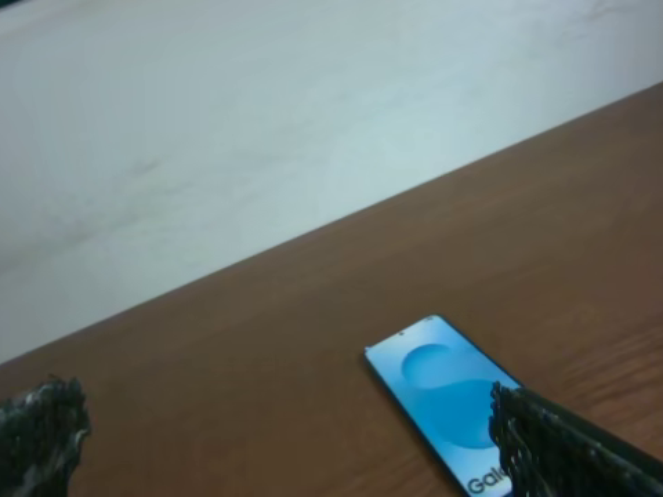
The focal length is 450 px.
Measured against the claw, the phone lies right.
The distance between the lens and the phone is 332 millimetres.
